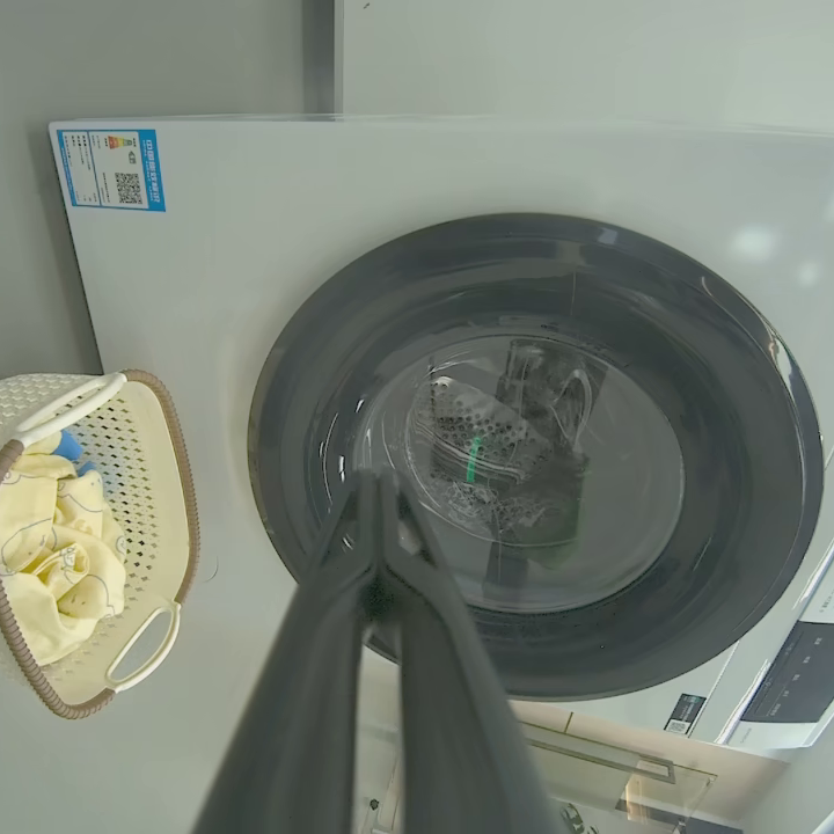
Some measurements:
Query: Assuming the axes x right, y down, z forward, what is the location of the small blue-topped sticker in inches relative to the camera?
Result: (-8.5, -7.9, 18.4)
